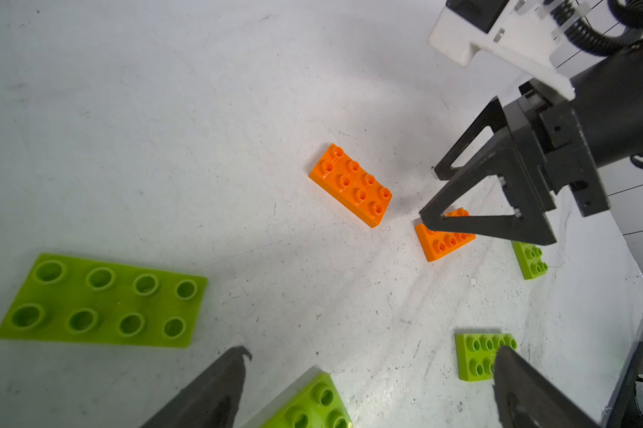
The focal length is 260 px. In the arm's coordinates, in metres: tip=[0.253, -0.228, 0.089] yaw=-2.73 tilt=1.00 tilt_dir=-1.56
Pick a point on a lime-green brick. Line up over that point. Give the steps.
Lime-green brick: pixel (308, 410)
Spot straight below the gripper: (292, 346)
Error right in the image ≈ 0.009 m
Error up in the image ≈ -0.028 m
Image right, in the arm's axes = (cos(yaw), sin(yaw)) = (cos(-2.73), sin(-2.73)) = (-0.916, -0.400)
Image up, in the arm's axes = (-sin(yaw), cos(yaw)) = (0.400, -0.916)
Move = error right × image right + error up × image up = 0.009 × (-0.916, -0.400) + (-0.028) × (0.400, -0.916) = (-0.019, 0.022) m
New position = tip + move = (0.253, -0.228) + (-0.019, 0.022) = (0.234, -0.206) m
Distance to move = √((-0.019)² + 0.022²) = 0.029 m
Lined up to begin with (within 0.02 m)? 0.029 ≥ 0.02, so no
